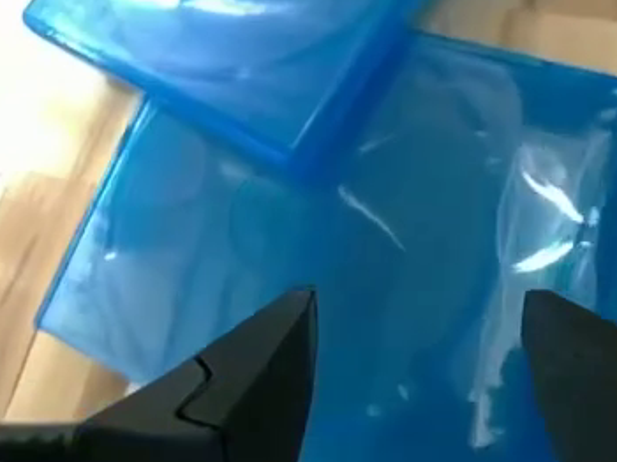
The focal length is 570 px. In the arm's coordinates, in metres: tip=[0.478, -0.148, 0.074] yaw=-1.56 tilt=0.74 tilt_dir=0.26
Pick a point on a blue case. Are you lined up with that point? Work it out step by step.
Blue case: at (240, 0)
Spot straight below the gripper: (460, 354)
Gap right in the picture ≈ -0.065 m
Gap up in the picture ≈ 0.115 m
Picture right, in the arm's axes = (cos(yaw), sin(yaw)) = (cos(-1.56), sin(-1.56)) = (0.011, -1.000)
Picture up, in the arm's axes = (-sin(yaw), cos(yaw)) = (1.000, 0.011)
Move = gap right × picture right + gap up × picture up = -0.065 × (0.011, -1.000) + 0.115 × (1.000, 0.011) = (0.114, 0.066) m
Target = tip + move = (0.478, -0.148) + (0.114, 0.066) = (0.592, -0.082) m
Distance to move = √(0.114² + 0.066²) = 0.132 m
Lined up (within 0.02 m)? 0.132 ≥ 0.02, so no
